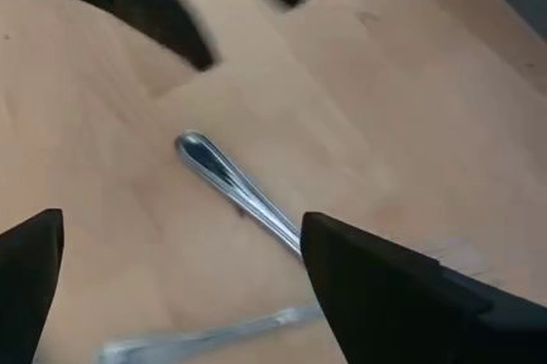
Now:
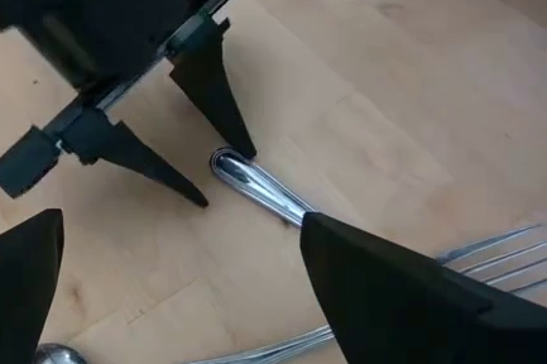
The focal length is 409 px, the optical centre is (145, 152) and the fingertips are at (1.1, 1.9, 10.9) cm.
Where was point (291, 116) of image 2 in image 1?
[259, 109]
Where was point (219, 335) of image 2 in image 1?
[159, 315]
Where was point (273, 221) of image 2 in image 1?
[229, 209]
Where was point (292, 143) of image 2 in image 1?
[256, 135]
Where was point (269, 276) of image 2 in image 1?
[218, 262]
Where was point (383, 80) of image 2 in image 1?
[350, 86]
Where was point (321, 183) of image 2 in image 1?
[279, 178]
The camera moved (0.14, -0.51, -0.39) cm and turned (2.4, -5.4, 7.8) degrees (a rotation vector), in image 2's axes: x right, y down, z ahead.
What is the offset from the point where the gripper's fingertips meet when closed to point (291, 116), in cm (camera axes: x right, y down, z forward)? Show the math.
Match in image 1: (259, 109)
Lens distortion: small
With the camera's turn undone = (259, 109) rotated by (-2.4, 5.4, -7.8) degrees = (295, 107)
Parallax in y = 107 − 116 = -9 px, too small to triangulate
Depth by eye ≈ 24.8 cm
Right of the camera = (x − centre x) × depth / focal length = (291 − 145) × 24.8 / 409 = 8.9 cm
Down from the camera = (y − centre y) × depth / focal length = (116 − 152) × 24.8 / 409 = -2.2 cm
From the fingertips = (right, down, depth) − fingertips = (8.9, -2.2, 24.8) − (1.1, 1.9, 10.9) = (7.8, -4.1, 13.9) cm
Between the fingers? no
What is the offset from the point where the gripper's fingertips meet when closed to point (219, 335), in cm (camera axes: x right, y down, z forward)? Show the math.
Match in image 1: (159, 315)
Lens distortion: small
With the camera's turn undone = (159, 315) rotated by (-2.4, 5.4, -7.8) degrees = (222, 331)
Parallax in y = 331 − 335 = -4 px, too small to triangulate
Depth by eye ≈ 21.4 cm
Right of the camera = (x − centre x) × depth / focal length = (219 − 145) × 21.4 / 409 = 3.9 cm
Down from the camera = (y − centre y) × depth / focal length = (335 − 152) × 21.4 / 409 = 9.6 cm
From the fingertips = (right, down, depth) − fingertips = (3.9, 9.6, 21.4) − (1.1, 1.9, 10.9) = (2.8, 7.7, 10.5) cm
Between the fingers? no
